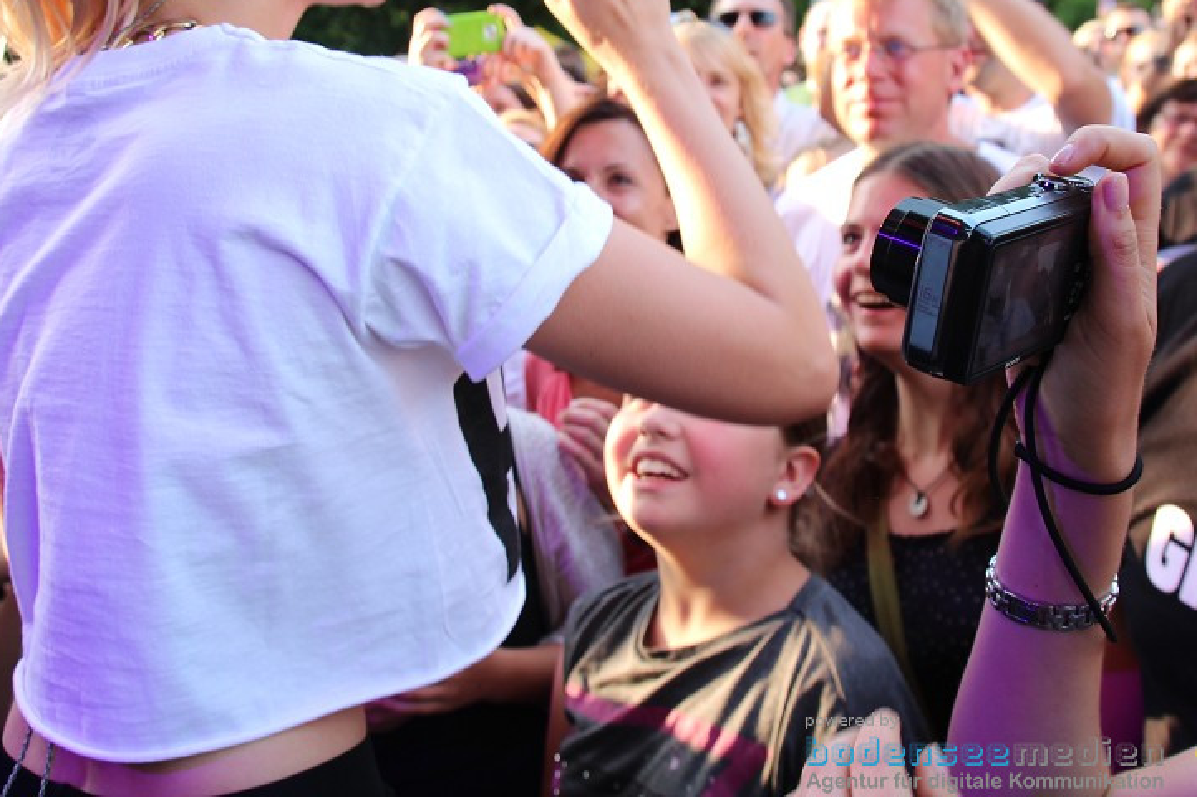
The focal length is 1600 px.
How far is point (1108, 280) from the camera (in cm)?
83.9
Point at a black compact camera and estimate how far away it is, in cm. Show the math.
Position in the image: (985, 274)
Opposite edges: (906, 320), (1090, 217)
Apparent size = sqrt((1090 - 906)**2 + (320 - 217)**2) = 211 px
Physical size ~ 10.4 cm
Depth = focal length * physical size / apparent size = 1600 * 10.4 / 211 = 78.9 cm
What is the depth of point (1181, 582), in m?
1.276
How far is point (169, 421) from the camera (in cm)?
80.4
